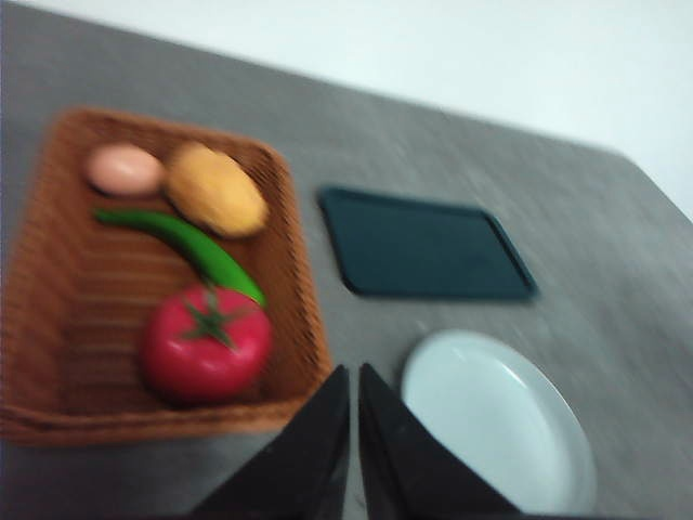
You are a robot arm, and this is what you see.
**Give the coordinates of the green pepper relative to where the fingertips meet when the gripper is closed, in cm, camera axes x forward, y left, z up.**
(26.4, 11.3, 2.8)

